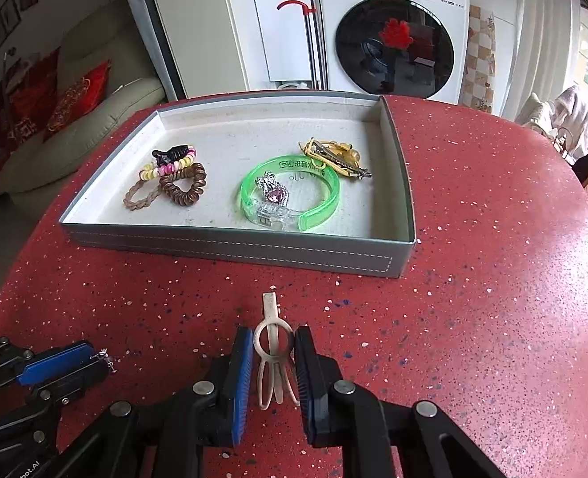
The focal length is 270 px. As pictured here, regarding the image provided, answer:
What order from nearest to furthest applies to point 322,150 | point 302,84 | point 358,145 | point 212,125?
point 322,150
point 358,145
point 212,125
point 302,84

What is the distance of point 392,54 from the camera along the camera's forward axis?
88.1cm

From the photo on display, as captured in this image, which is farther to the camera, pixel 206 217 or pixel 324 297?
pixel 206 217

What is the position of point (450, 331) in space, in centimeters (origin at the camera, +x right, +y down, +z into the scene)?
(9.6, 5.3, 13.8)

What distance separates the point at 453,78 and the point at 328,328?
1.260 meters

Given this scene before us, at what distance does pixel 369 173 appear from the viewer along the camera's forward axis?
0.211 meters

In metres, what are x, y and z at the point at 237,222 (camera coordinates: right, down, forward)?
(-0.042, -0.013, 0.202)

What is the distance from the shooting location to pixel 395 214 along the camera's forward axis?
0.184 metres

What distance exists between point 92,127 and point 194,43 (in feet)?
1.486

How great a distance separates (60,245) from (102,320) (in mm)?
146

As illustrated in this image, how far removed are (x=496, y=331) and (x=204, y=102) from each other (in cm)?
37.4

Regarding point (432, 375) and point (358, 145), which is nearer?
point (432, 375)

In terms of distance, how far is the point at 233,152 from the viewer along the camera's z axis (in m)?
0.265

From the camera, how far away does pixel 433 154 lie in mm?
249

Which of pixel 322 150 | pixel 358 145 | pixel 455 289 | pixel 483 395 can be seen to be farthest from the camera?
pixel 358 145

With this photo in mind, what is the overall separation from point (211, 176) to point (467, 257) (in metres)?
0.226

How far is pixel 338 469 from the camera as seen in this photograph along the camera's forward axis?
98 mm

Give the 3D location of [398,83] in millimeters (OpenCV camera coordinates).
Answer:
(455, -676, 981)

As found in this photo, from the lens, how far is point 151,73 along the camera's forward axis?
3.137 feet

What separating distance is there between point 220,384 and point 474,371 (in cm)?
14.1

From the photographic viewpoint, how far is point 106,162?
0.797ft

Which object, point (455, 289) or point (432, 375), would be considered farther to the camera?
point (455, 289)

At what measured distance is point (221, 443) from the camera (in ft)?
0.195
